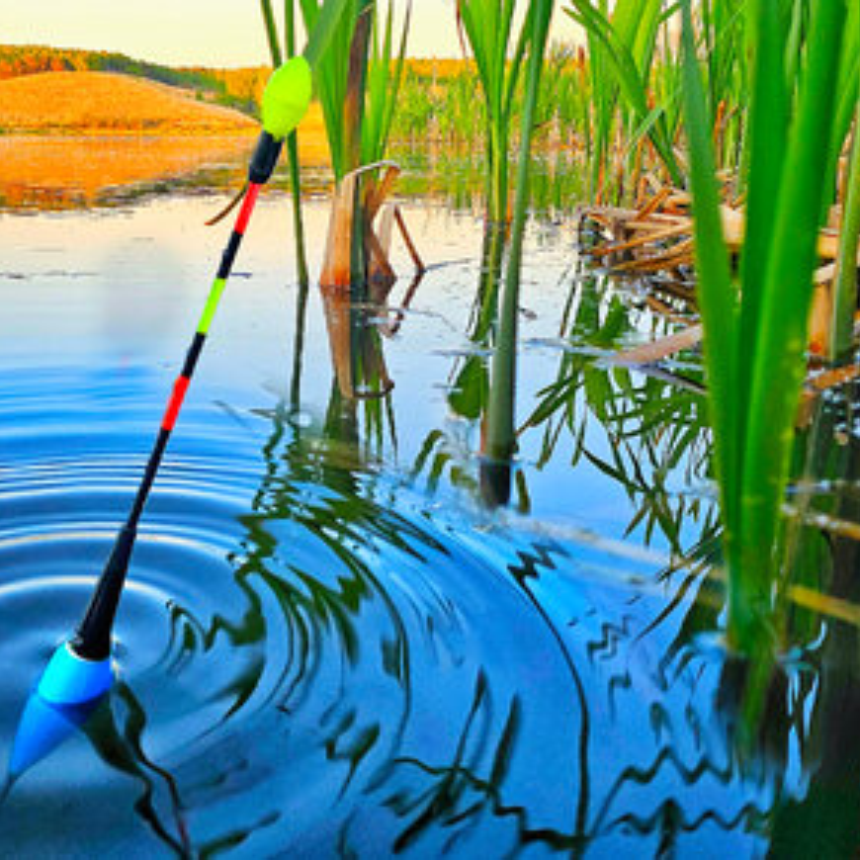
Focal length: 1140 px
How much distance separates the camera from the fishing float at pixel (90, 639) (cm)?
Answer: 28.0 cm
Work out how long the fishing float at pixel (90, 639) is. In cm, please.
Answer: 20.0 cm
